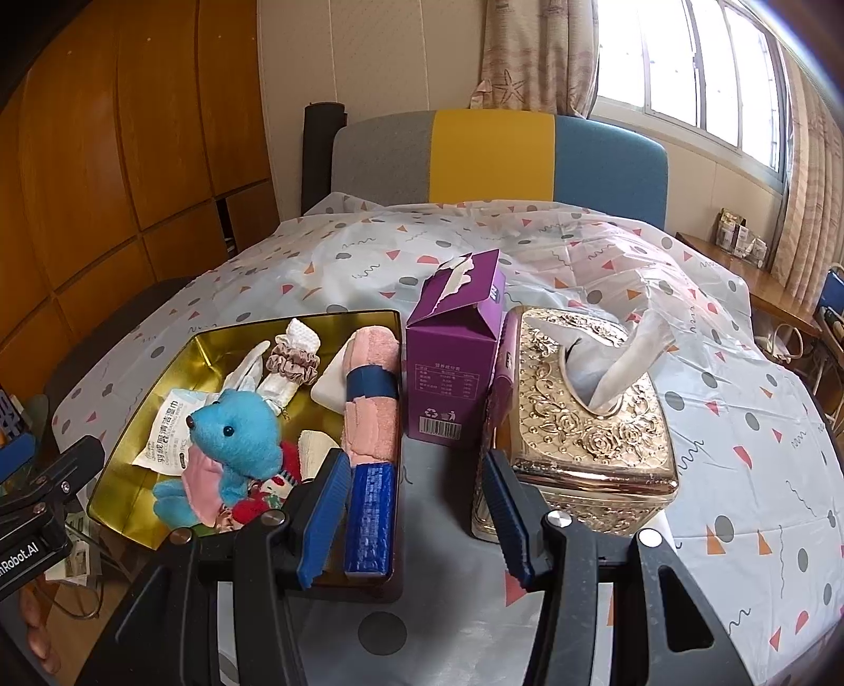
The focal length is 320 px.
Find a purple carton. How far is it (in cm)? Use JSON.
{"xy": [454, 364], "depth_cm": 21.7}
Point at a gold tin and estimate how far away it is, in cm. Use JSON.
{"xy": [191, 373], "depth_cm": 34.6}
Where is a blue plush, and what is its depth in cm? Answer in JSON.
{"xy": [238, 438], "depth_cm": 20.1}
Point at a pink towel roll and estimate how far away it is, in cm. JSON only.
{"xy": [370, 390], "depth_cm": 25.6}
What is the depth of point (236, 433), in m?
0.202
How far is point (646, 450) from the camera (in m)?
0.143
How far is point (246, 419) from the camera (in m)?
0.206
